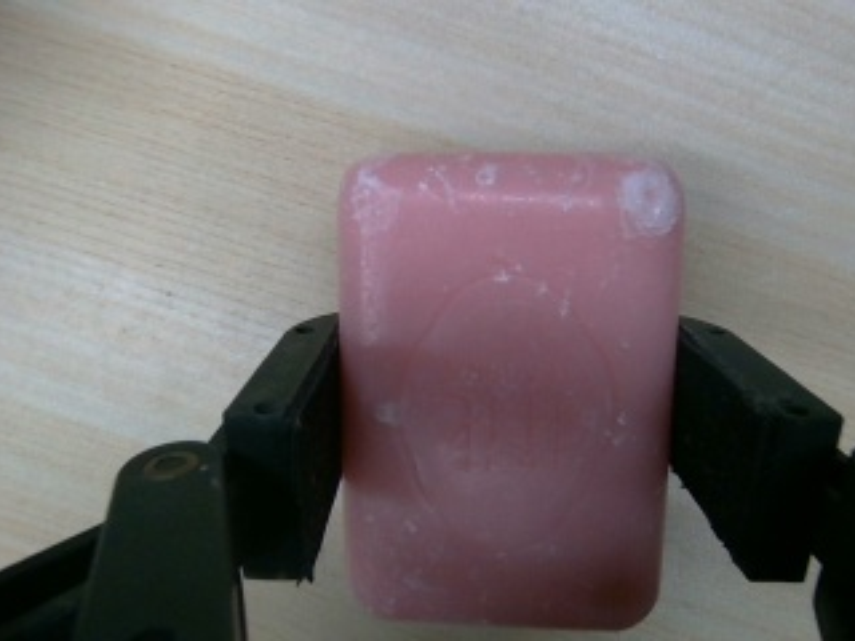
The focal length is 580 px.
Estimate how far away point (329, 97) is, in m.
0.114
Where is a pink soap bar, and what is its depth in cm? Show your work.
Pixel: (511, 249)
Edge pixels: (346, 391), (671, 391)
Size in pixels = 671 - 346 = 325 px
Actual size ≈ 4.6 cm
Depth = focal length × actual size / size in pixels = 580 × 4.6 / 325 = 8.2 cm
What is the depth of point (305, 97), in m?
0.115
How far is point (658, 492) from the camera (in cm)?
8.4
